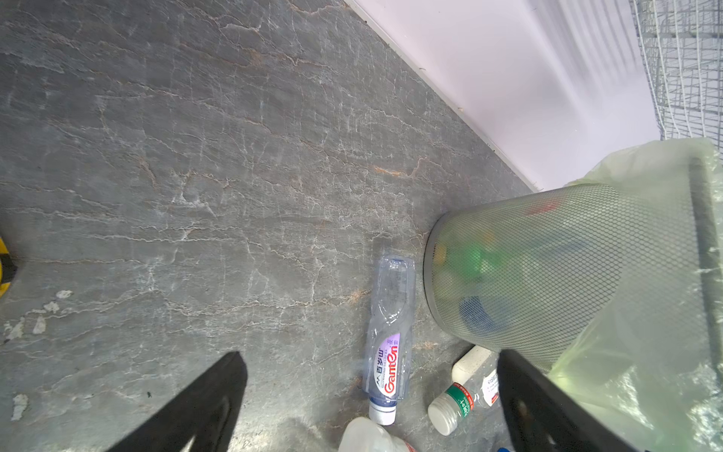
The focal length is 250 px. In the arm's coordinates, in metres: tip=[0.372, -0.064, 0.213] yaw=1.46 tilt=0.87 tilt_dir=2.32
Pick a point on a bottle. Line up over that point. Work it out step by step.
Bottle: pixel (388, 372)
Going straight down, the gripper lands at: (239, 304)
Error right in the image ≈ 0.150 m
Error up in the image ≈ -0.079 m
Image right, in the arm's axes = (cos(yaw), sin(yaw)) = (cos(1.46), sin(1.46)) = (0.111, 0.994)
Image up, in the arm's axes = (-sin(yaw), cos(yaw)) = (-0.994, 0.111)
Move = error right × image right + error up × image up = 0.150 × (0.111, 0.994) + (-0.079) × (-0.994, 0.111) = (0.095, 0.140) m
Goal = tip + move = (0.372, -0.064) + (0.095, 0.140) = (0.467, 0.076) m
Distance to move = √(0.095² + 0.140²) = 0.169 m
Lined up to begin with (within 0.02 m)? 0.169 ≥ 0.02, so no
